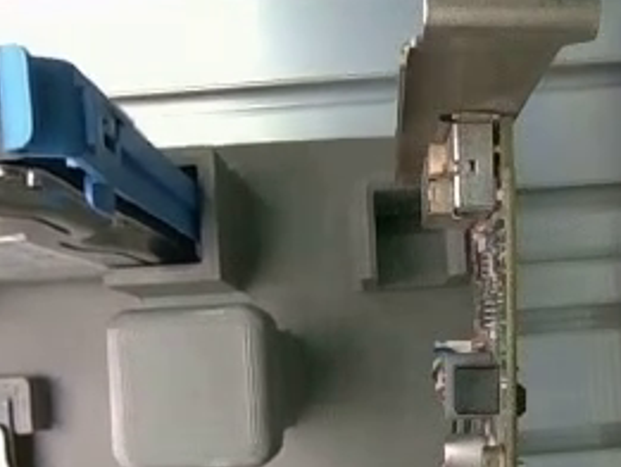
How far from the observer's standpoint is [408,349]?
0.988 feet

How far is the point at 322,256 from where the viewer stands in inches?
12.07

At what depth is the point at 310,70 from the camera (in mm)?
321

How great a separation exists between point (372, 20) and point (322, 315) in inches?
3.88

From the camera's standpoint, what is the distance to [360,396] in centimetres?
30.0

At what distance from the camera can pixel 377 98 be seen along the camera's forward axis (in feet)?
1.042

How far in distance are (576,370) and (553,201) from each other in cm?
5.6

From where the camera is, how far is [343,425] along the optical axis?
0.982 ft

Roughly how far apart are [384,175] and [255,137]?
0.147 feet

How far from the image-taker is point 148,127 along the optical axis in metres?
0.324

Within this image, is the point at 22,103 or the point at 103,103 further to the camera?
the point at 103,103

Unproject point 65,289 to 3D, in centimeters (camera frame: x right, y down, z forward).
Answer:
(-7.8, 1.9, 31.1)

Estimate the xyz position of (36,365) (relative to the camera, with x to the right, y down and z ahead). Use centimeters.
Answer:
(-8.7, 4.3, 30.9)

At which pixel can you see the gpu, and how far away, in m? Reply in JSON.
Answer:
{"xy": [491, 415], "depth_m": 0.149}

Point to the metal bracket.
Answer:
(484, 32)

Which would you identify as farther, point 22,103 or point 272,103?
point 272,103

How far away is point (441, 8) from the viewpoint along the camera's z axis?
0.123 m

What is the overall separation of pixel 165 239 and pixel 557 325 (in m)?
0.133

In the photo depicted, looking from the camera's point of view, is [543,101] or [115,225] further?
[543,101]
